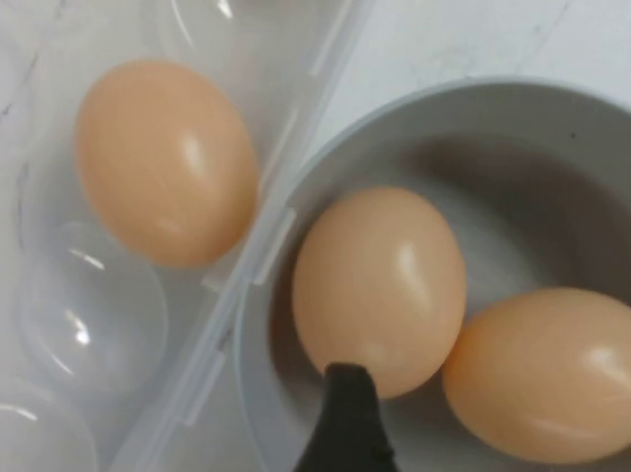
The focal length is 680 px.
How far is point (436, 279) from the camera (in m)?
0.165
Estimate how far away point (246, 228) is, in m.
0.186
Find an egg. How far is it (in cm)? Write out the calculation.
Pixel: (168, 166)
Edge pixels: (95, 85), (238, 240)
Size in pixels = sqrt((238 - 95)^2 + (240 - 85)^2) = 211 px
Actual size ≈ 5.5 cm
Distance = focal length * actual size / size in pixels = 680 * 5.5 / 211 = 17.7 cm
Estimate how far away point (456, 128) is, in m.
0.177
